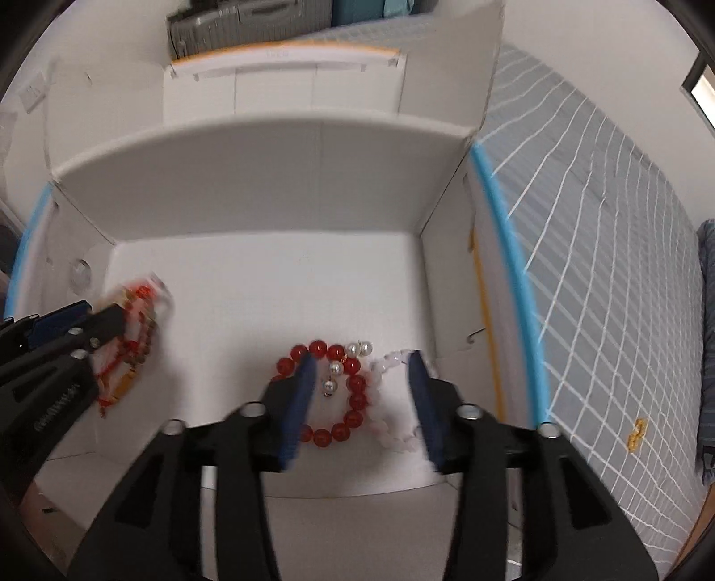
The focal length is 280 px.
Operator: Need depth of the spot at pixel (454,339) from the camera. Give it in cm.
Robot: 18.1 centimeters
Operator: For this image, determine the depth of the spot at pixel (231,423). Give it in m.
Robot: 0.066 meters
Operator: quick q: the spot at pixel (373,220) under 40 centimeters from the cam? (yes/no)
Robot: yes
